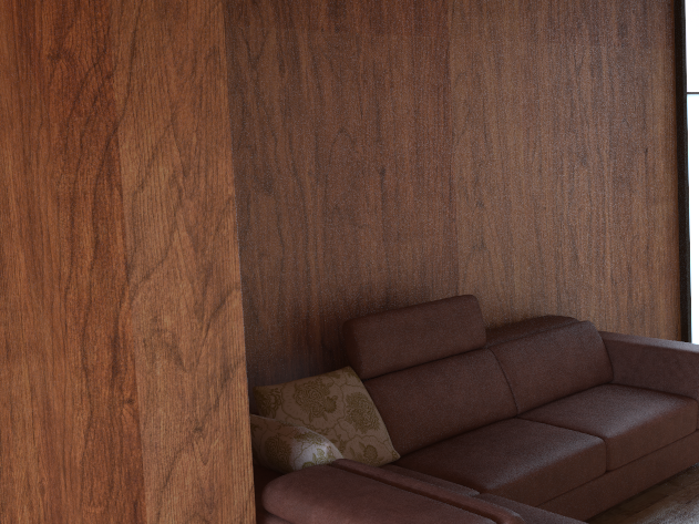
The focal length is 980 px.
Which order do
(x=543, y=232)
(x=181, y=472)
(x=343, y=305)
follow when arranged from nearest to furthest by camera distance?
1. (x=181, y=472)
2. (x=343, y=305)
3. (x=543, y=232)

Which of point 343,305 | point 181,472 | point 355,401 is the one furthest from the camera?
point 343,305

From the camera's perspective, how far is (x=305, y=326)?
350 cm

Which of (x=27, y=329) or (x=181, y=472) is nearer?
(x=27, y=329)

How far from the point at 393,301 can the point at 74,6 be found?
6.56 feet

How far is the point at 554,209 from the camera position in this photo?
4.35 m

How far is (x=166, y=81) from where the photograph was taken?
216cm

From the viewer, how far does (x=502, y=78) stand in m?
4.08

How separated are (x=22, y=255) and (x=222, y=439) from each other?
2.06ft

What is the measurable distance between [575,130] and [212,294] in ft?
8.62

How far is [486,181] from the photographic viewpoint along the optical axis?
4.05 metres

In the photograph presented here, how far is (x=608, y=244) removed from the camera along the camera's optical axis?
4.64 metres

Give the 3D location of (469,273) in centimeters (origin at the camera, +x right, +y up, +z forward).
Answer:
(49, -5, 402)

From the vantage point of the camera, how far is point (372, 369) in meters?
3.38

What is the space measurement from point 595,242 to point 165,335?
2.84 meters

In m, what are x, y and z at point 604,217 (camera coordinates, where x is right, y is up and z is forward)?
(1.22, 0.21, 4.60)

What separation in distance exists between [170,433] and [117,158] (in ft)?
2.00

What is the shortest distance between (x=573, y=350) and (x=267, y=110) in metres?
1.60

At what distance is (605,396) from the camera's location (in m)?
3.82

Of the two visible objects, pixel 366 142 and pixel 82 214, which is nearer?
pixel 82 214

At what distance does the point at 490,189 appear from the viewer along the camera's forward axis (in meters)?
4.07

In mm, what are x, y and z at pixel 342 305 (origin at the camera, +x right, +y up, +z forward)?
(-22, -157, 3604)

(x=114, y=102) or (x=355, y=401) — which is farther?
(x=355, y=401)
